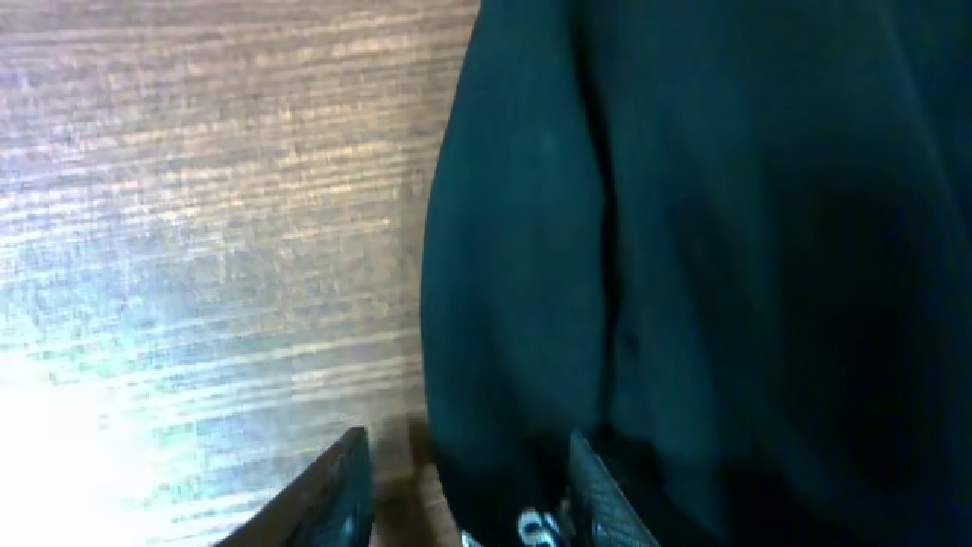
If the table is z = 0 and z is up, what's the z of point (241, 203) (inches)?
0.0
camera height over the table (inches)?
4.3
